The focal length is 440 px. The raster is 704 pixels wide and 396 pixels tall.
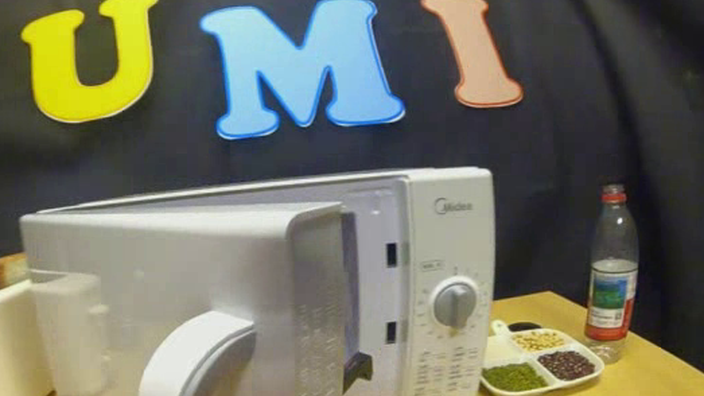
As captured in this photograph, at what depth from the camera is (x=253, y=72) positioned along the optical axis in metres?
0.766

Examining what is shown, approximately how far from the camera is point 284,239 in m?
0.121

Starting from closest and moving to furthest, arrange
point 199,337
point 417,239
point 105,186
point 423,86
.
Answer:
1. point 199,337
2. point 417,239
3. point 105,186
4. point 423,86

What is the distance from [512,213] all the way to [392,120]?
0.980 feet

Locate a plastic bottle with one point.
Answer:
(613, 272)

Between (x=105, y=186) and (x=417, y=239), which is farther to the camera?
(x=105, y=186)

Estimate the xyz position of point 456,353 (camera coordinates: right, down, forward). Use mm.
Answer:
(98, 141, 348)

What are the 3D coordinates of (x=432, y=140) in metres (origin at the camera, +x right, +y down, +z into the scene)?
(0.155, -0.119, 0.807)

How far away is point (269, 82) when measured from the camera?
768 mm

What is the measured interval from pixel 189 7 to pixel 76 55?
256 millimetres

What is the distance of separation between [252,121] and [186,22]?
27.1cm

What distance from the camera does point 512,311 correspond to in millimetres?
622

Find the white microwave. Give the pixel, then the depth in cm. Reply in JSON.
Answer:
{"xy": [428, 283], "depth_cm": 33.6}

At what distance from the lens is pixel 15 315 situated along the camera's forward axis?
12.78 inches

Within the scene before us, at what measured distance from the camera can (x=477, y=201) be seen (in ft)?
1.107

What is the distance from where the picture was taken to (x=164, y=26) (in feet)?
2.457

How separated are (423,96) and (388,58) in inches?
3.99

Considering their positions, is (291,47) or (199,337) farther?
(291,47)

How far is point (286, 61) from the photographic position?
776 millimetres
